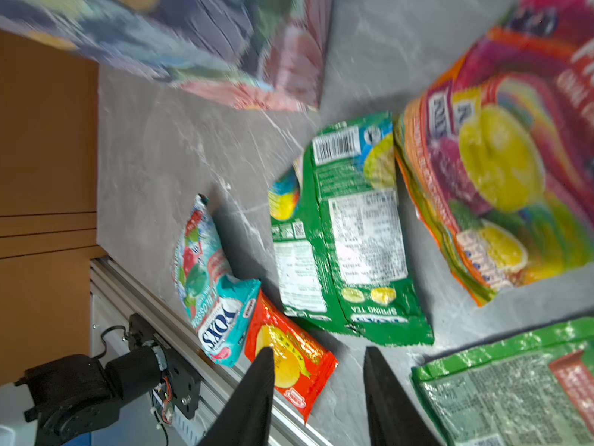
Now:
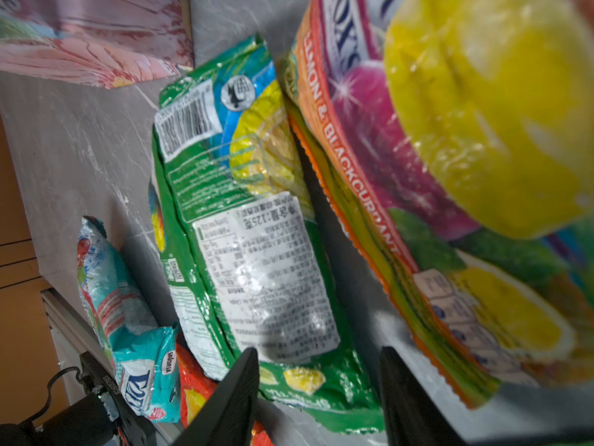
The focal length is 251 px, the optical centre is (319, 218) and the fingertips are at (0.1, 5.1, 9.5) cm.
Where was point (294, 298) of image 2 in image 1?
[386, 246]
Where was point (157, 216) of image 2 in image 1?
[290, 195]
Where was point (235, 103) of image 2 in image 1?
[371, 141]
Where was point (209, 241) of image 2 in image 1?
[340, 210]
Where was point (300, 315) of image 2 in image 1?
[387, 256]
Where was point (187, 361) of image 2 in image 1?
[270, 304]
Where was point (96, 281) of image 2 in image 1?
[207, 240]
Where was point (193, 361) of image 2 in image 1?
[276, 303]
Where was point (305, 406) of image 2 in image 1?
[375, 319]
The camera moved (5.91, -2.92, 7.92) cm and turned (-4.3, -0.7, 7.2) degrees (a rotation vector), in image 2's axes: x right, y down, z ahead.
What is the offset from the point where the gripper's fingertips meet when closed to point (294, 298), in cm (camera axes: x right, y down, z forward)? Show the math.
Match in image 1: (386, 246)
Lens distortion: small
Without the rotation = (386, 246) rotated by (4.3, 0.7, -7.2) degrees = (391, 218)
Disparity in x = 391 - 294 = 97 px
Pixels from centre = 391 - 319 = 72 px
Depth = (focal length * move right - pixels from centre * move ahead) / disparity = (251 * 5.91 - 72 * 7.92) / 97 = (1483.41 - 570.24) / 97 = 913.17 / 97 = 9.4 cm
Right of the camera ≈ -0.9 cm
Down from the camera ≈ 2.8 cm
Offset = (right, down, depth) - fingertips = (-0.9, 2.8, 9.4) - (0.1, 5.1, 9.5) = (-1.0, -2.3, -0.1) cm
Would closing now pinch that exact spot? no
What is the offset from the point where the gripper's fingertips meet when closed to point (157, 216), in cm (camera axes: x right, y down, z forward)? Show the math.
Match in image 1: (290, 195)
Lens distortion: small
Without the rotation = (290, 195) rotated by (4.3, 0.7, -7.2) degrees = (289, 180)
Disparity in x = 289 - 157 = 132 px
Pixels from centre = 289 - 319 = -30 px
Depth = (focal length * move right - pixels from centre * move ahead) / disparity = (251 * 5.91 - (-30) * 7.92) / 132 = (1483.41 - (-237.6)) / 132 = 1721.01 / 132 = 13.0 cm
Right of the camera = (x - centre x) * depth / focal length = (157 - 319) * 13.0 / 251 = -8.4 cm
Down from the camera = (y - centre y) * depth / focal length = (216 - 218) * 13.0 / 251 = -0.1 cm
Offset = (right, down, depth) - fingertips = (-8.4, -0.1, 13.0) - (0.1, 5.1, 9.5) = (-8.5, -5.2, 3.5) cm
Would closing now pinch that exact spot? no
